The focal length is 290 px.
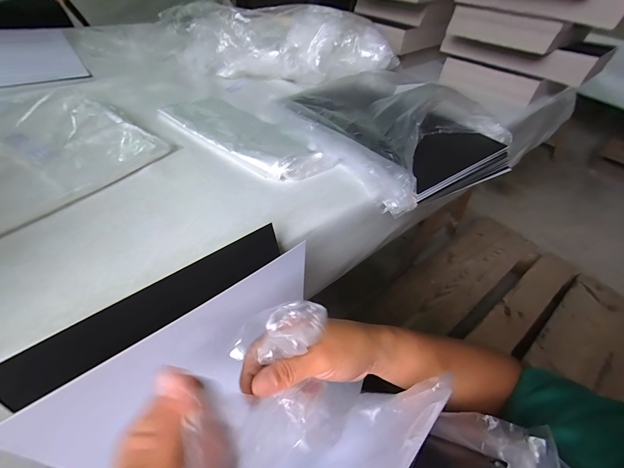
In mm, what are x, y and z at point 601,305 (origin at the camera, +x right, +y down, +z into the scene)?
(1111, 274, 1115)

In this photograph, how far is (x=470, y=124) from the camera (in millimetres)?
540

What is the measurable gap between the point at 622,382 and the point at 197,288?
1.348 m

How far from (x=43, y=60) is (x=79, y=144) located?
77.7cm

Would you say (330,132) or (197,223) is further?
(330,132)

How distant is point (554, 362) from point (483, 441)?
3.178 feet

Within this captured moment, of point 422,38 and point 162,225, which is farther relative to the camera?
point 422,38

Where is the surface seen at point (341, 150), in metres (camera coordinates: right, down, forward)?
(0.047, -0.133, 0.464)

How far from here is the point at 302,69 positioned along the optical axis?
2.423 ft

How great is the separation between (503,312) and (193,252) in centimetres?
113.8

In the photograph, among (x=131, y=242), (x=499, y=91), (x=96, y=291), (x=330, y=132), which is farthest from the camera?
(x=499, y=91)

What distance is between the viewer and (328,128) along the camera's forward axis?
505 mm

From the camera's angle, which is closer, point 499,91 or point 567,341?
point 499,91

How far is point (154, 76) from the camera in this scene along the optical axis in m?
0.784

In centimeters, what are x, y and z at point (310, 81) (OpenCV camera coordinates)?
(-0.3, -40.4, 76.8)

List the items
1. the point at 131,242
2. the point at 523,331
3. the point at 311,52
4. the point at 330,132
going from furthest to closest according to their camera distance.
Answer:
the point at 523,331 > the point at 311,52 > the point at 330,132 > the point at 131,242

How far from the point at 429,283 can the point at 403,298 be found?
14.5 centimetres

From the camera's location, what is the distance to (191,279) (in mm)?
320

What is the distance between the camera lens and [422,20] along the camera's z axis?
863 millimetres

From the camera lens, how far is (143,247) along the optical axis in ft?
1.093

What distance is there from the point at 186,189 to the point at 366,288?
2.430ft

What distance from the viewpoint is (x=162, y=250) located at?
1.092ft

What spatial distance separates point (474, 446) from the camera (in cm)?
23.6
